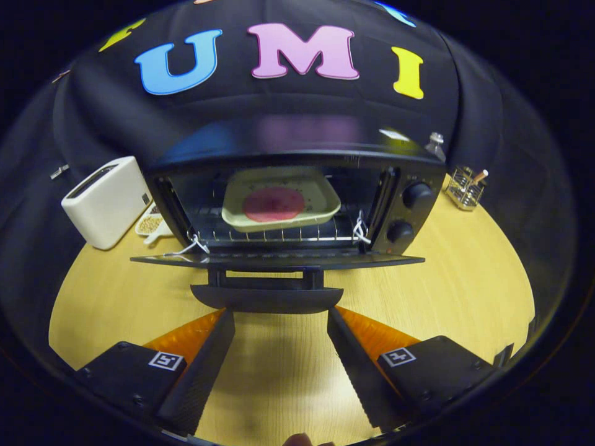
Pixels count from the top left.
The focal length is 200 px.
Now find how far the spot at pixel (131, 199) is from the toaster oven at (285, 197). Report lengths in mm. 353 mm
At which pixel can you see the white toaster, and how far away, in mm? (106, 201), 268 mm
